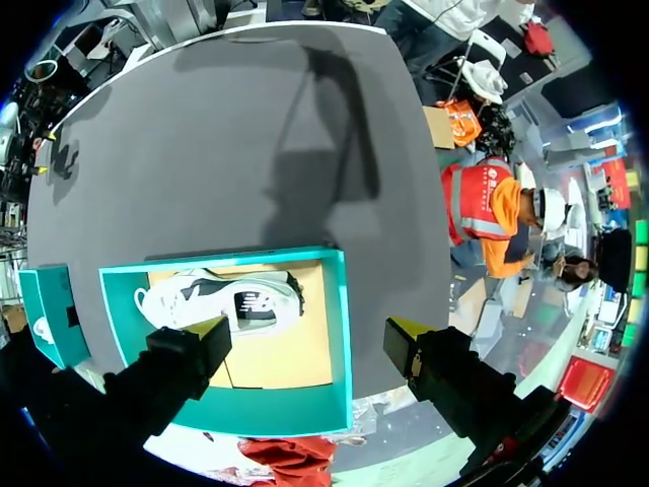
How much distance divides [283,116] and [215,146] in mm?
145

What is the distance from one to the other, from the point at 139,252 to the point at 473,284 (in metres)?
1.827

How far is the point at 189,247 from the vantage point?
350 millimetres

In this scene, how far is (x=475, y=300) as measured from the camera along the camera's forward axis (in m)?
1.281

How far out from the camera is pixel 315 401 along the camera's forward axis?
12.81 inches

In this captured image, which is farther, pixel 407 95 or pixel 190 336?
pixel 407 95

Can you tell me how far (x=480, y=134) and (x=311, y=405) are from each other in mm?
1988

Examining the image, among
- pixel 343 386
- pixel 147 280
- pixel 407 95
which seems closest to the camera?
pixel 343 386

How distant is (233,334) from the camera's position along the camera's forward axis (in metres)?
0.272

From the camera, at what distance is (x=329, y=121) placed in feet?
1.233

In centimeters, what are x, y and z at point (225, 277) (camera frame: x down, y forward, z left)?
(6.1, 35.1, 16.2)

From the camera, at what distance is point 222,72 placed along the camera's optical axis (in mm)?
345

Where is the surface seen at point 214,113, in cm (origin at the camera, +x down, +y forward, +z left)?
(-26.9, 34.8, 21.3)

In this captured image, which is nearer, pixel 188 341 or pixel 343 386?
pixel 188 341

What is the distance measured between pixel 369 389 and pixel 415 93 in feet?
2.348

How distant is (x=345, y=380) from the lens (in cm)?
25.0

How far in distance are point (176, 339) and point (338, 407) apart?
36.3 cm

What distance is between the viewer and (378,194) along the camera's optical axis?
39.0 centimetres

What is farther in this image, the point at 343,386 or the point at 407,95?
the point at 407,95

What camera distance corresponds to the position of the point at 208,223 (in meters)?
0.354

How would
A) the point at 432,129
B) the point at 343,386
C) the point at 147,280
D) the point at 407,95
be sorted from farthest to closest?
the point at 432,129, the point at 407,95, the point at 147,280, the point at 343,386

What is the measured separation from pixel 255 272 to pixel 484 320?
180.2 cm

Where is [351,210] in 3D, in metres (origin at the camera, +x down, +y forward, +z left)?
(-0.059, 0.384, -0.061)
